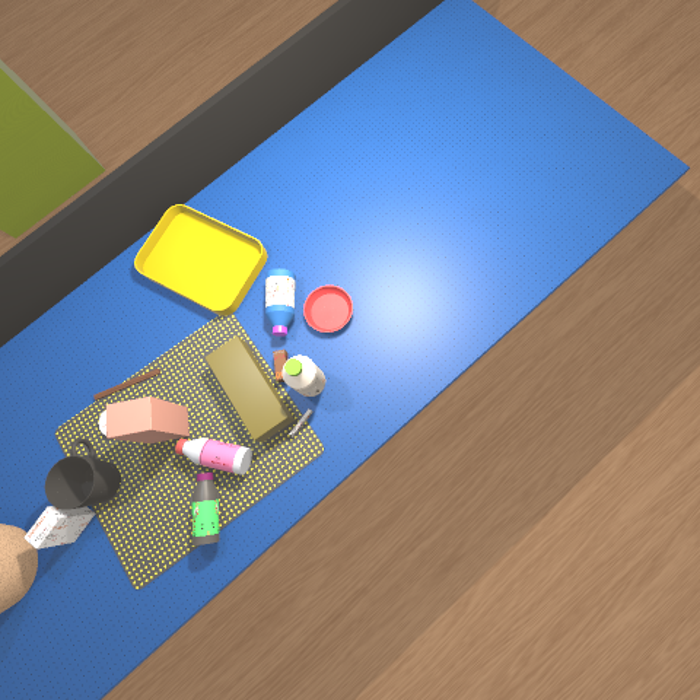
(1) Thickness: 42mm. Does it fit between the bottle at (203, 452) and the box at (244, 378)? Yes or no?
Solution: no
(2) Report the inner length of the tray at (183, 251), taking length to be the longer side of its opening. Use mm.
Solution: 249
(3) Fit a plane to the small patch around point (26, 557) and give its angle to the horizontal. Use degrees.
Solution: 78
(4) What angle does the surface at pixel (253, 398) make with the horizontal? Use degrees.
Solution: 0
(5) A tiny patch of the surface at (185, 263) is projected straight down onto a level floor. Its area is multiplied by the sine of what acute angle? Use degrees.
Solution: 90
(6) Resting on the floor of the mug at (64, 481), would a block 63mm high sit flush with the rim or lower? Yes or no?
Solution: yes
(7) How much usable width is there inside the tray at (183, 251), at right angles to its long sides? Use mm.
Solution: 176
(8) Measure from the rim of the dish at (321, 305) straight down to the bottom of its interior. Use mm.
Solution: 19
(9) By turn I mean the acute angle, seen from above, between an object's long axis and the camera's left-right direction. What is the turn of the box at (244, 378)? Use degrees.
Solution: 56
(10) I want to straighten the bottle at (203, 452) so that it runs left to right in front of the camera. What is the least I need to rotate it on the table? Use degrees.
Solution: 13
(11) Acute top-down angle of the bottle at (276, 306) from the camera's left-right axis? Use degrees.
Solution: 89
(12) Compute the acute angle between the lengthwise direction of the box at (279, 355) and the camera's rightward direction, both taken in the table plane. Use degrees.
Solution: 82
